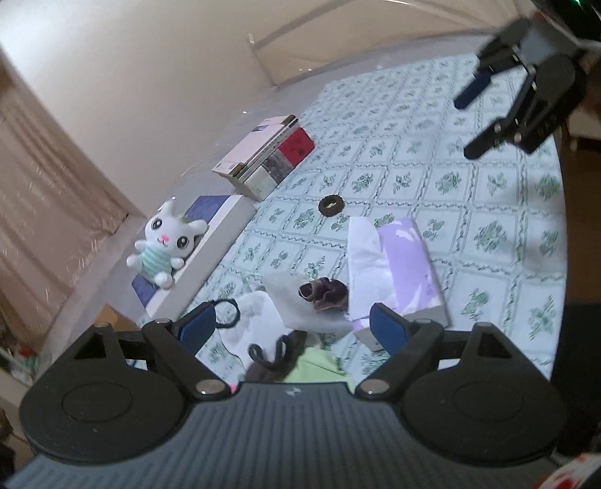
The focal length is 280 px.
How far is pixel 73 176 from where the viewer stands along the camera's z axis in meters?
1.496

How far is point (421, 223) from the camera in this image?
38.9 cm

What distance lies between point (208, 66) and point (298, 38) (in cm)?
56.9

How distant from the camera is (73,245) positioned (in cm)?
160.9

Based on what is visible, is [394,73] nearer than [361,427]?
No

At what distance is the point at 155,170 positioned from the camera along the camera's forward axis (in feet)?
4.348

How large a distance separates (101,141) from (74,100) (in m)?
0.288

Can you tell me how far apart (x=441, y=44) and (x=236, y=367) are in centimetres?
129.4

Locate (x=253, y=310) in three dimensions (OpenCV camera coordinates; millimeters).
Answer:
(-61, 113, 420)

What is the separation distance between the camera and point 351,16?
1089 millimetres

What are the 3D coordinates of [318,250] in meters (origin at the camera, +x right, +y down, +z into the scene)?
(0.043, 0.023, 0.479)

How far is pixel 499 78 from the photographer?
0.508 meters

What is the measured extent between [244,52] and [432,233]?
1801mm

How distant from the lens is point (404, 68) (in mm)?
825

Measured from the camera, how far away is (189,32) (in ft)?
4.252

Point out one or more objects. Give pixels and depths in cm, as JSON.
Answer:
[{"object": "dark scrunchie", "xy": [322, 293], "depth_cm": 36.6}, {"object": "purple tissue box", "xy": [406, 271], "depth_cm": 27.6}, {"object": "white plush bunny", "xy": [165, 245], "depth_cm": 56.9}]

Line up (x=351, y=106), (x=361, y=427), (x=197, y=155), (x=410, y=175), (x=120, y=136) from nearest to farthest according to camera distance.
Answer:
(x=361, y=427) < (x=410, y=175) < (x=351, y=106) < (x=120, y=136) < (x=197, y=155)

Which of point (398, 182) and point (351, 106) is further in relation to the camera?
point (351, 106)
